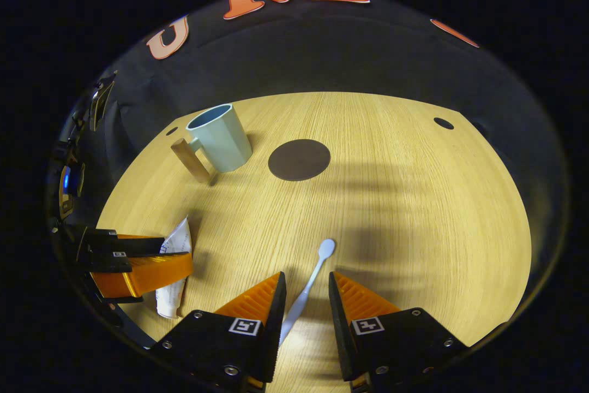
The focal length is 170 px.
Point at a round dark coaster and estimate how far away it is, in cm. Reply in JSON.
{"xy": [299, 160], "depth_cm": 26.1}
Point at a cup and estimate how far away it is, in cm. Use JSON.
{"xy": [216, 131], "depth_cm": 20.1}
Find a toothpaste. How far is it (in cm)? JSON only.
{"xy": [178, 242], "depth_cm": 17.2}
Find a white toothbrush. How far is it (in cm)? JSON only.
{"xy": [328, 244], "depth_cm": 17.5}
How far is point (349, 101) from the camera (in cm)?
36.9
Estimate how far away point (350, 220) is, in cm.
19.3
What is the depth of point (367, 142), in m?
0.27
